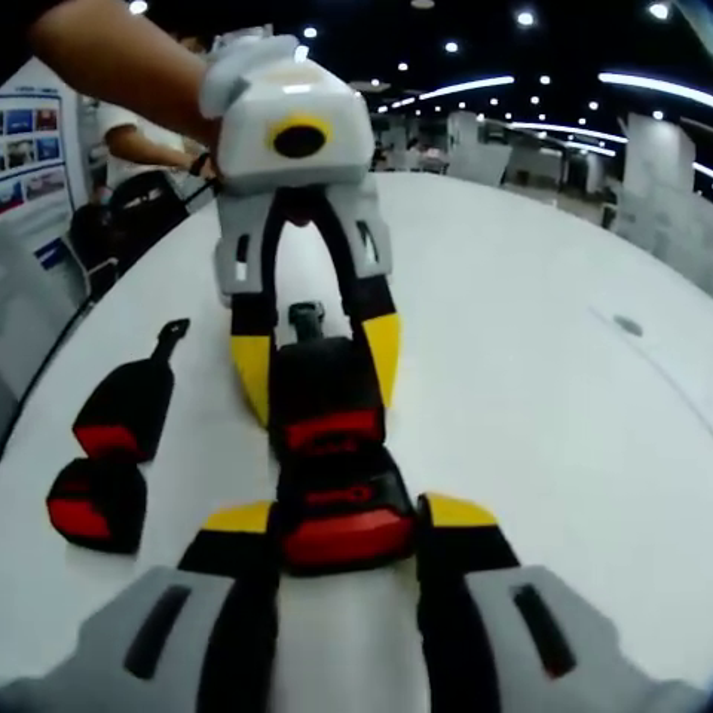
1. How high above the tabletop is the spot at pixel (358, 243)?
It's 8 cm up.
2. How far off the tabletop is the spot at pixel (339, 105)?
It's 15 cm up.
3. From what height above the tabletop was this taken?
It's 13 cm up.
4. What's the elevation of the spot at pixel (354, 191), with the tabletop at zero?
It's 11 cm up.
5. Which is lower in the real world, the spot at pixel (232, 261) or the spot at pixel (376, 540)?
The spot at pixel (376, 540) is lower.
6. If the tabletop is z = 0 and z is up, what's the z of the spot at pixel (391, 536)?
Its height is 3 cm.
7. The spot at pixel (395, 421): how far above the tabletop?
Its height is 0 cm.
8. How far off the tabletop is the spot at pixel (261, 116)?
It's 15 cm up.
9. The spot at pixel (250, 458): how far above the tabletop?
It's 0 cm up.
